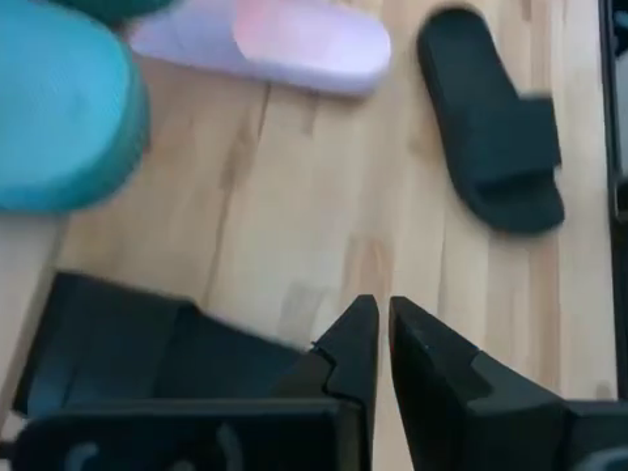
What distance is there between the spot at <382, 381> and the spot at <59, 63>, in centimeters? 28.6
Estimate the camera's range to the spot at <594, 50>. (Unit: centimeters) 48.3
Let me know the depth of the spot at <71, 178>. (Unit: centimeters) 15.8
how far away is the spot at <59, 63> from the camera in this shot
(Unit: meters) 0.167
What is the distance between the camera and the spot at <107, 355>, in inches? 10.1
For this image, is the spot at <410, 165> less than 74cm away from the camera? Yep
